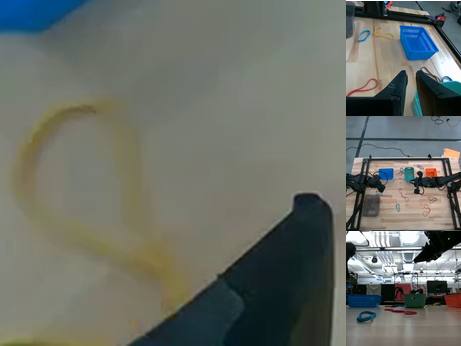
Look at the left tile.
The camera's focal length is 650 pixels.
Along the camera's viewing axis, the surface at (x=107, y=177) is 22.4 cm out.
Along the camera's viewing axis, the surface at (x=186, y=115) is 22.2 cm out.
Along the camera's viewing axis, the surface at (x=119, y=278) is 22.3 cm out.
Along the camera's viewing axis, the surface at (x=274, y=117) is 22.0 cm out.
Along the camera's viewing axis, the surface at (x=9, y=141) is 22.6 cm out.
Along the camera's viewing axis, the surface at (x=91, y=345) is 22.3 cm out.
